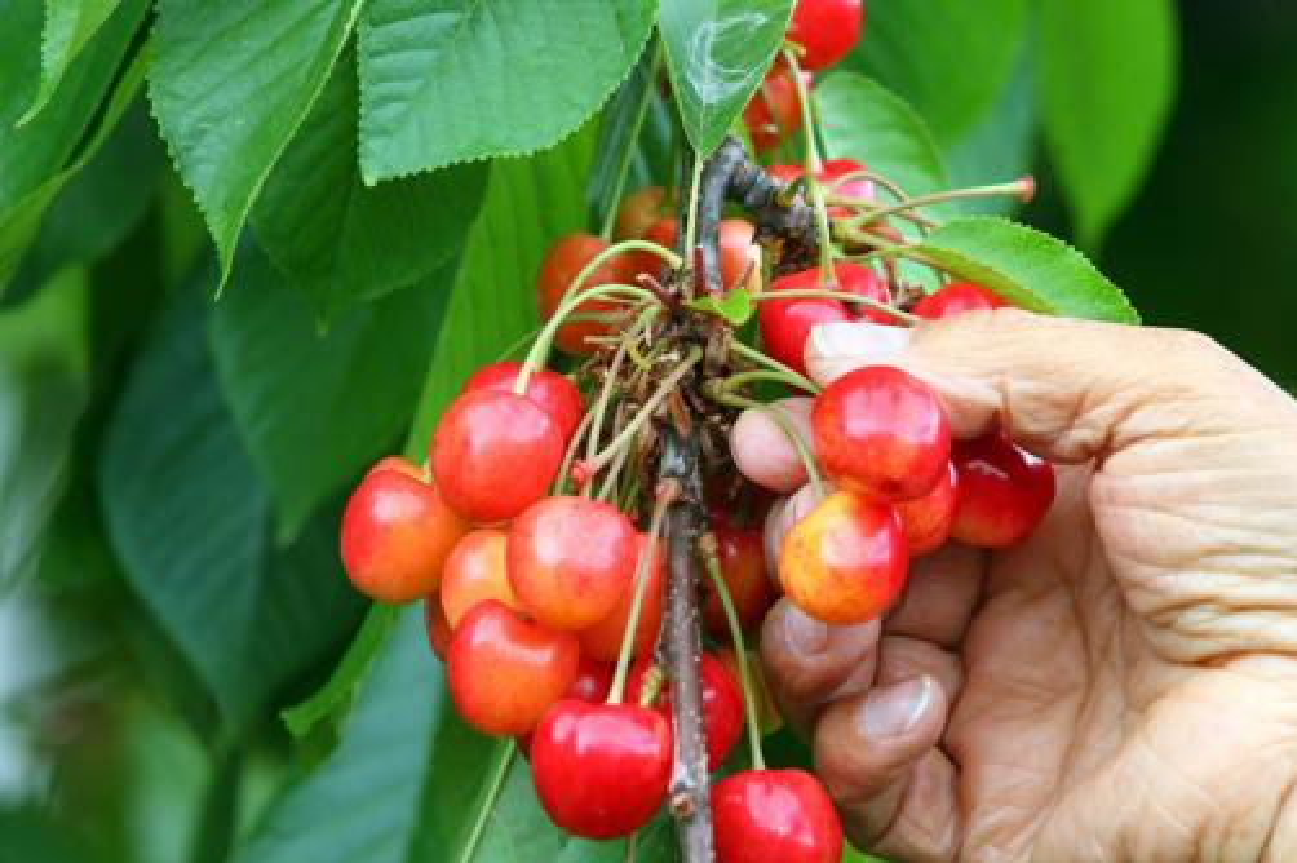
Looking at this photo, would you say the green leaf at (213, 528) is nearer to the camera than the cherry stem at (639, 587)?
No.
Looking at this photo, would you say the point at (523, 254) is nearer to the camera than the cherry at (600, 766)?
No.
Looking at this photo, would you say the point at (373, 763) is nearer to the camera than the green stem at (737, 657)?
No.
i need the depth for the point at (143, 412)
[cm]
72.5 centimetres.
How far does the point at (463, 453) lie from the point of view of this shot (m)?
0.500 metres.
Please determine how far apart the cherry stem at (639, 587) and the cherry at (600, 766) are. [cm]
2.8 centimetres.
